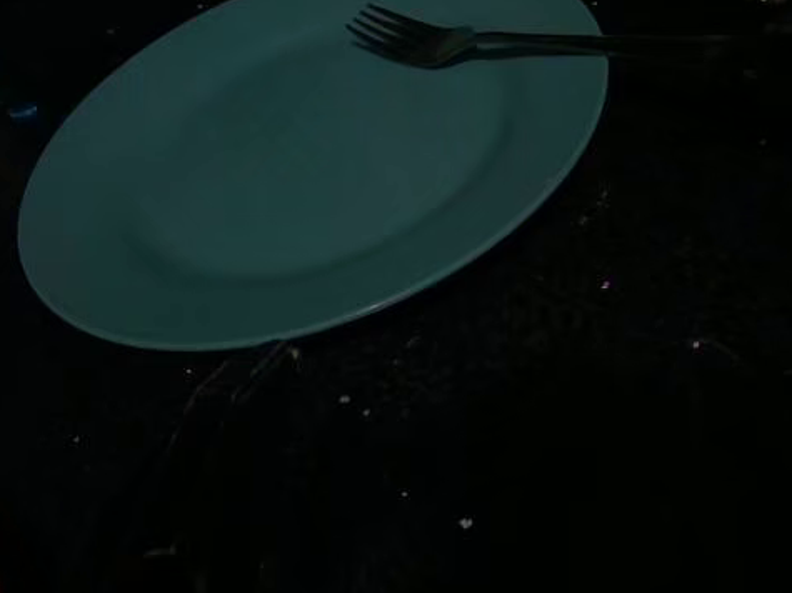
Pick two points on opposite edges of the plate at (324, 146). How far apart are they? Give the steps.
Physical size: about 18.4 cm
Edge pixels: (21, 255), (578, 56)
Size in the image = sqrt((578 - 21)^2 + (255 - 56)^2) = 591 px
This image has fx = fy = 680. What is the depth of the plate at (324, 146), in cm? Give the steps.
Depth = focal length * physical size / size in the image = 680 * 18.4 / 591 = 21.2 cm
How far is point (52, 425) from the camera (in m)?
0.18
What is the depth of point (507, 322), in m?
0.17
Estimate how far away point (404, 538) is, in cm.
14.1
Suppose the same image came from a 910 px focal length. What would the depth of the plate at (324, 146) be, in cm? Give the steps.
Depth = focal length * physical size / size in the image = 910 * 18.4 / 591 = 28.3 cm
